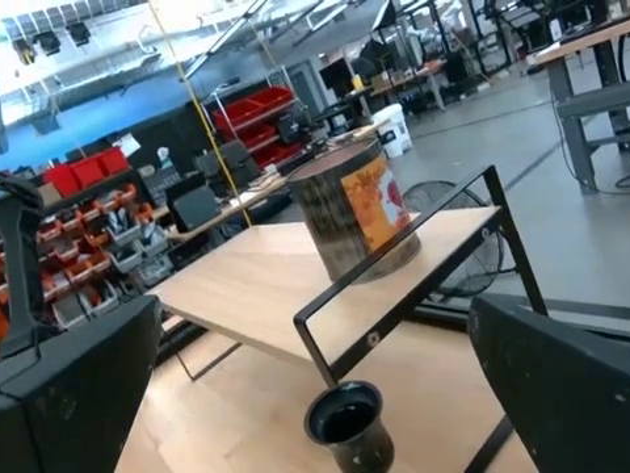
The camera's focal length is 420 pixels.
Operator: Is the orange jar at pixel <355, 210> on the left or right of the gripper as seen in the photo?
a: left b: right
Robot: b
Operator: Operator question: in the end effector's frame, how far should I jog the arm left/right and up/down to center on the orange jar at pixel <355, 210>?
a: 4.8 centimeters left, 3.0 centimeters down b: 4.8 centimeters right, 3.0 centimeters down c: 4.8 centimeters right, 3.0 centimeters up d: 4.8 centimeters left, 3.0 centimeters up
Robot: b
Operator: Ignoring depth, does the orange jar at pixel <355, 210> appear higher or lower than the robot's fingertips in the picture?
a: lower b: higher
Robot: b
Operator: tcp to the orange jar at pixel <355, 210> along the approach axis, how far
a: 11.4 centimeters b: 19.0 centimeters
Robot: b
